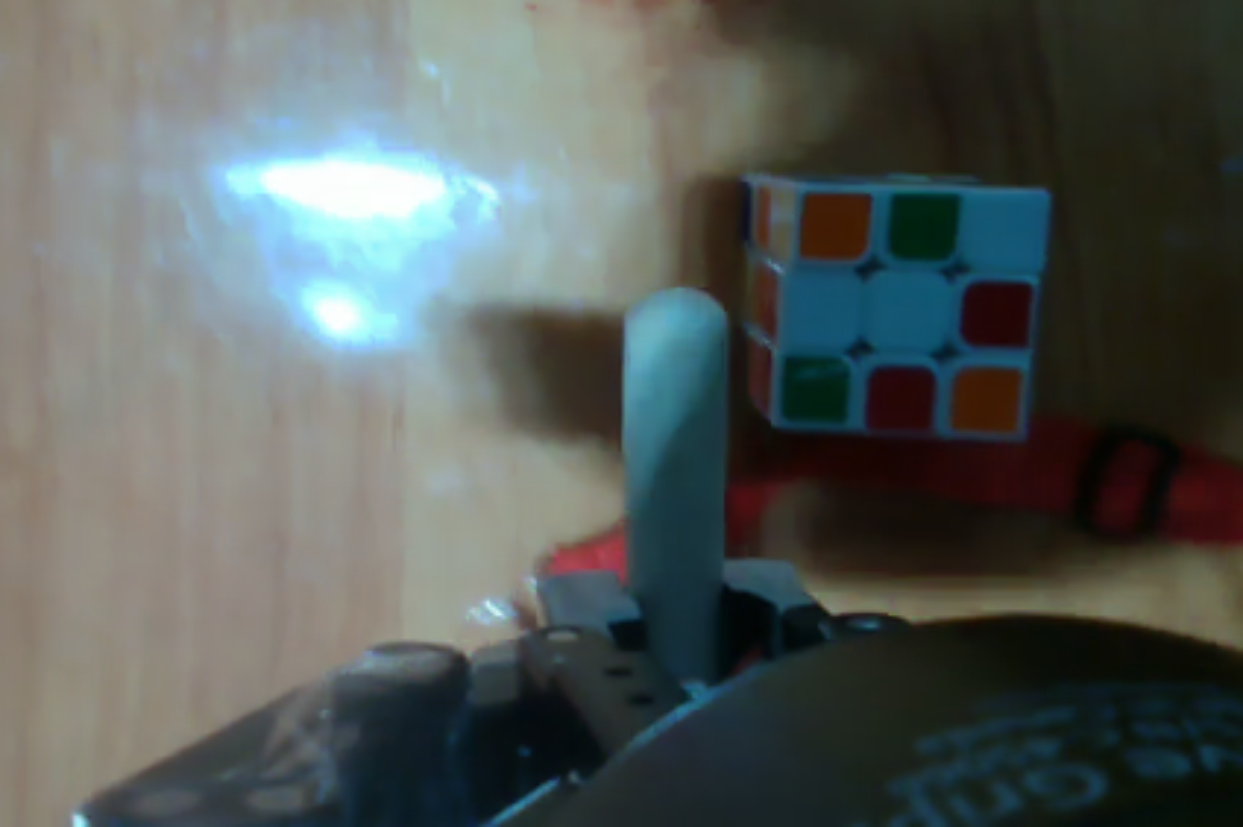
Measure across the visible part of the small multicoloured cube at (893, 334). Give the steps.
Real size ~ 5.7 cm
Endpoints: (892, 434), (897, 176)
Size in pixels = sqrt((897 - 892)**2 + (434 - 176)**2) = 258 px
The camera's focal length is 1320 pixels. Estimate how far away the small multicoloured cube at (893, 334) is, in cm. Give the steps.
Distance from the camera = focal length * real size / size in pixels = 1320 * 5.7 / 258 = 29.2 cm
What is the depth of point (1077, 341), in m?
0.345
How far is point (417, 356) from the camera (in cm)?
35.7
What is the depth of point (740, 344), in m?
0.349
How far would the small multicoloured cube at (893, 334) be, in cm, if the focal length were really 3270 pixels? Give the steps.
Distance from the camera = focal length * real size / size in pixels = 3270 * 5.7 / 258 = 72.2 cm
